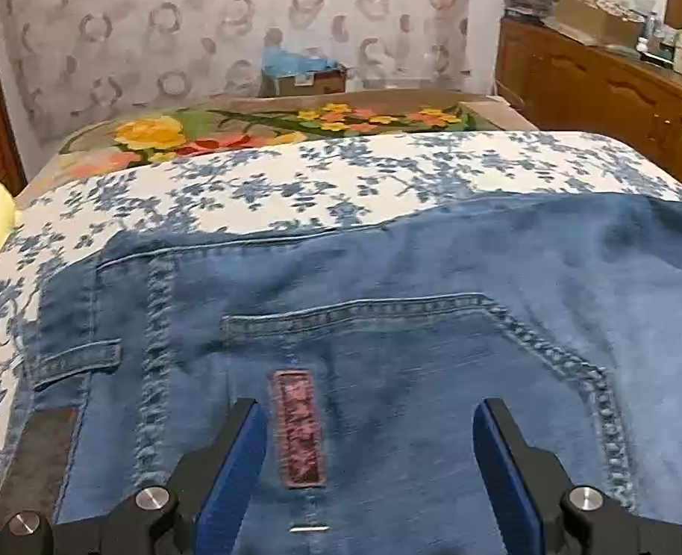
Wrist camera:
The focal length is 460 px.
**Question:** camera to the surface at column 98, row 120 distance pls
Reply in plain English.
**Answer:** Roughly 1.80 m.

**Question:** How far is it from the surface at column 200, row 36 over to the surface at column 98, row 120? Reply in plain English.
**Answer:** I'd say 0.59 m.

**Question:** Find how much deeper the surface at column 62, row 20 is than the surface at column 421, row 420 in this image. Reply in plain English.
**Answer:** Something like 1.32 m.

